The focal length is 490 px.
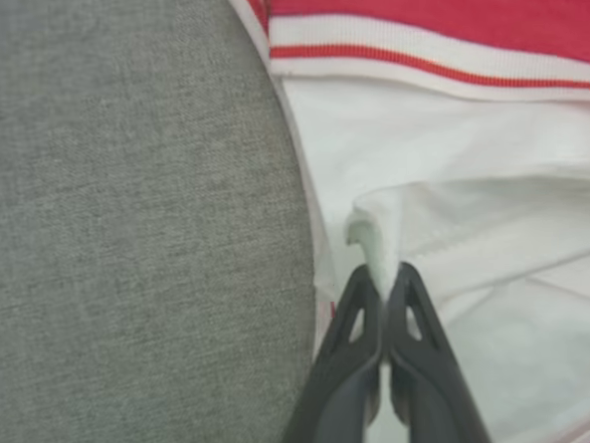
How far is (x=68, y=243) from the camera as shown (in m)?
0.15

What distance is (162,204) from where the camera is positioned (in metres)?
0.15

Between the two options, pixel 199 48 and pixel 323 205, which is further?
pixel 199 48

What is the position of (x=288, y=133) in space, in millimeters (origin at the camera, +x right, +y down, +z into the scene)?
(-2, -27, 151)

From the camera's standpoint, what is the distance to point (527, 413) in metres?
0.13

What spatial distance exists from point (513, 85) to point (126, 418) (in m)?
0.15

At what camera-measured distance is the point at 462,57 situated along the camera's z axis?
149mm

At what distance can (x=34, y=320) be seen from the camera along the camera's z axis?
144 mm

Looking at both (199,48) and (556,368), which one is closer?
(556,368)

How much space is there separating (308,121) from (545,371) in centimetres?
10.0

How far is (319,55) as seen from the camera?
0.487 feet

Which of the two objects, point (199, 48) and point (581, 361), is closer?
point (581, 361)

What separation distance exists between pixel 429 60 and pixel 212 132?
0.228ft

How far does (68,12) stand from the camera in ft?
0.52

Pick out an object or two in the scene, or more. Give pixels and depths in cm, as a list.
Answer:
- white sleeve [524,301]: 12.9 cm

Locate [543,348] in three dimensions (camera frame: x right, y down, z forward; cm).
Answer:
(7.0, 3.6, 12.7)

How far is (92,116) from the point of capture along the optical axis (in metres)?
0.15

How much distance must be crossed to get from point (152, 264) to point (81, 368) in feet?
0.11
